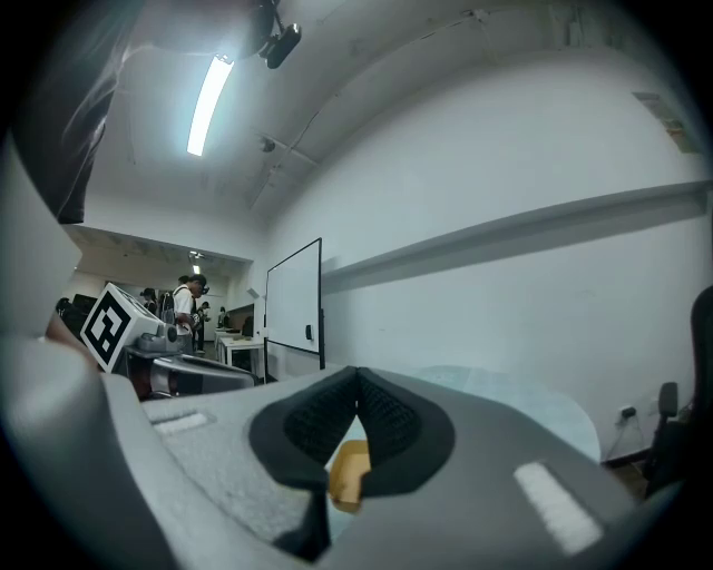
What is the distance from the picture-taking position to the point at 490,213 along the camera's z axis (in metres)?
0.676

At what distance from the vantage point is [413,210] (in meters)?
0.984

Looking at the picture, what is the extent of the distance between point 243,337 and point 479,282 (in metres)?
3.409

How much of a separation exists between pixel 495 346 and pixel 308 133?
2.654 meters

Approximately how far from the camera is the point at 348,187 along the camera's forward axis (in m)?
1.485

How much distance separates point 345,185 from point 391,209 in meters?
0.705

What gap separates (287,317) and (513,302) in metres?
1.718

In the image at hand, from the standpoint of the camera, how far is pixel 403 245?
1.004 meters

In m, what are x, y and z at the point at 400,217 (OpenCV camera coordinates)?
(0.277, -0.435, 1.045)

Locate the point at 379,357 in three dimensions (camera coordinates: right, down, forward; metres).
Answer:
(0.156, 0.550, 1.184)

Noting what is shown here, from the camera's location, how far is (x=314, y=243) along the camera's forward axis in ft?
4.552

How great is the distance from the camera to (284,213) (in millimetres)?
2562

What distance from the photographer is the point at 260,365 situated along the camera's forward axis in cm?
245.3

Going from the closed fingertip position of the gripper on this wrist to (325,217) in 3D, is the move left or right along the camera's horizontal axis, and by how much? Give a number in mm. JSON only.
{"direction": "left", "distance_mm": 328}

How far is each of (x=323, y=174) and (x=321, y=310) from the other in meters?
1.717

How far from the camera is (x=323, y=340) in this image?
117.1 cm

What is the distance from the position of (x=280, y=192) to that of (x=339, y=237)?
6.647 ft

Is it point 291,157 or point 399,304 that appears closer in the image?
point 399,304

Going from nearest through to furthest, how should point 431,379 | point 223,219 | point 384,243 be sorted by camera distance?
point 431,379, point 384,243, point 223,219

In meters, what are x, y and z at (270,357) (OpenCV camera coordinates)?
(-1.507, 1.270, 2.556)

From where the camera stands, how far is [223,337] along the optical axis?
92.54 inches

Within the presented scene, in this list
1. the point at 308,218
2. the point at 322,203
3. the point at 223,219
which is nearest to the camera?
the point at 322,203

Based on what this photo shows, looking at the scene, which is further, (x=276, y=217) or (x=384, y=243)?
(x=276, y=217)

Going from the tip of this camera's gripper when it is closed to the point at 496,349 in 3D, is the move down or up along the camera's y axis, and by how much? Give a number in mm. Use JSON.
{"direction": "down", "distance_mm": 287}

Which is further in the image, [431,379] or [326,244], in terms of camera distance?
[326,244]

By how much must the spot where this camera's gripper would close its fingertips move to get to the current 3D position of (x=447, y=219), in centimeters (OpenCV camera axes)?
(49.8, -40.6, 72.6)

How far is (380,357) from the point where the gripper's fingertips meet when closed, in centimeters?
119.5
